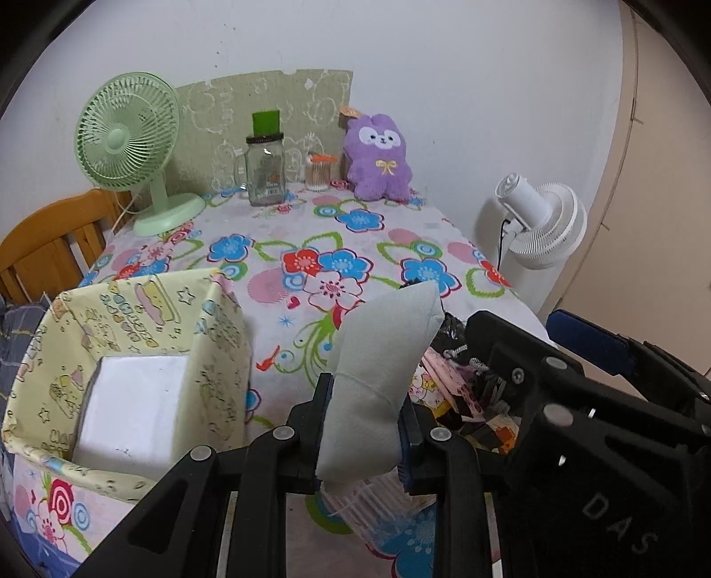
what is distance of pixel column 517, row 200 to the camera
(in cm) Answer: 57.4
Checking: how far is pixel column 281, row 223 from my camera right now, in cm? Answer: 42.5
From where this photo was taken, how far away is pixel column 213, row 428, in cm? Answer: 12.0
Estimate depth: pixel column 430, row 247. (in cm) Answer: 40.0
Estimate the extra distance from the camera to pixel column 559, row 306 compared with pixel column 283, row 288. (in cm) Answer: 75.7
